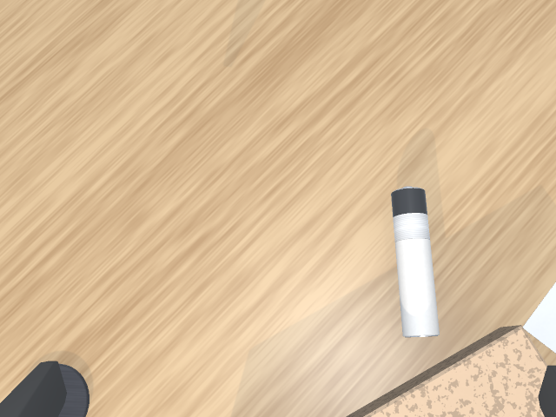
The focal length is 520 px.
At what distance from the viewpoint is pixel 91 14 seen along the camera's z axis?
19.7cm

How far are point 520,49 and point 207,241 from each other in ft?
0.407

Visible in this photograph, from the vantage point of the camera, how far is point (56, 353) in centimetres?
16.7

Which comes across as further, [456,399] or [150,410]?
[150,410]

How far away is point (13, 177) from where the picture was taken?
18.4 centimetres

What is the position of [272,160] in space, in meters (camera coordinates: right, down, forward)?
(-0.002, -0.016, 0.174)

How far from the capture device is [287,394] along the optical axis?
0.507 ft

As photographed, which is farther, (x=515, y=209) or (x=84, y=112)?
(x=84, y=112)

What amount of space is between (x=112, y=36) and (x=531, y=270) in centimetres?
16.5

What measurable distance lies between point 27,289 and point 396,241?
0.120 metres

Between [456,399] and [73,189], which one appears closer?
[456,399]

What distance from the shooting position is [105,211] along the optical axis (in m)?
0.177

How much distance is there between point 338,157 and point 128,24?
0.094m

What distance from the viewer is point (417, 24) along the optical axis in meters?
0.180

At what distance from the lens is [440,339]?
6.01 inches

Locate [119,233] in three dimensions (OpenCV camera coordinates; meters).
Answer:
(-0.052, 0.008, 0.174)

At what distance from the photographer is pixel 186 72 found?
0.186 meters

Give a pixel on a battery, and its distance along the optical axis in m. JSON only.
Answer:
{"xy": [414, 263], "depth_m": 0.149}
